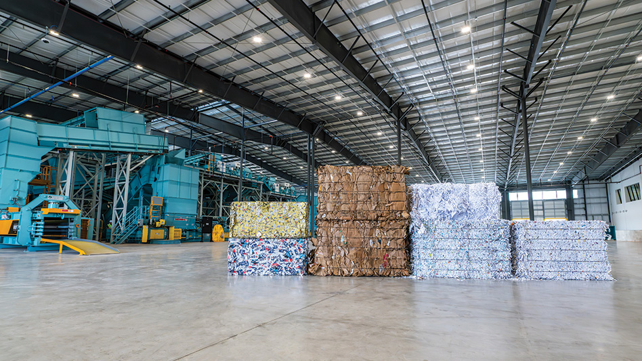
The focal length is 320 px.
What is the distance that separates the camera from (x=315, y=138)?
22.6 meters

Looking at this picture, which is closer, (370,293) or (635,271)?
(370,293)

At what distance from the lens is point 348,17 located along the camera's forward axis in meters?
11.5

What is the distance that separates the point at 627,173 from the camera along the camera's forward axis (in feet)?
95.8

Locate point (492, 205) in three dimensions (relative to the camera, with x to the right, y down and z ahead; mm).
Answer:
(4030, 588, 7562)

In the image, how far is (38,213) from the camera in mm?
13453

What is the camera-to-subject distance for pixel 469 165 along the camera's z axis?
30047 millimetres

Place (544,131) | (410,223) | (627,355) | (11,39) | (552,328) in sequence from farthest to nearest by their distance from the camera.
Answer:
(544,131) > (11,39) > (410,223) > (552,328) > (627,355)

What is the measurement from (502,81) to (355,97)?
24.2ft

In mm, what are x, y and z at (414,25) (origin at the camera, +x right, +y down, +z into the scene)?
(3473, -5785, 12016)

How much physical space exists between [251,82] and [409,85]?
808cm

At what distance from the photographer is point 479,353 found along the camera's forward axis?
2.82m

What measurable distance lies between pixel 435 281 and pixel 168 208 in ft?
67.5

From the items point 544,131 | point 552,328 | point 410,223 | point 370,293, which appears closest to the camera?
point 552,328

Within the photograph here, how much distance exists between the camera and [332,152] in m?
28.0

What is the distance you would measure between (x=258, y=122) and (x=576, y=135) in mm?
22500

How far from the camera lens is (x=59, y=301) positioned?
15.1ft

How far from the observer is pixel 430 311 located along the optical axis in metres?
4.25

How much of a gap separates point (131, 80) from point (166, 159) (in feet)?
24.0

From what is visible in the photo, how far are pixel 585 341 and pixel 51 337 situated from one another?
5184 millimetres

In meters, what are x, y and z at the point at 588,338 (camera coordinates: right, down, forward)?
(2.67, 1.58, 3.22)

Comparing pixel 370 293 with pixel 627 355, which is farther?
pixel 370 293

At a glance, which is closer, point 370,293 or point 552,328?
point 552,328
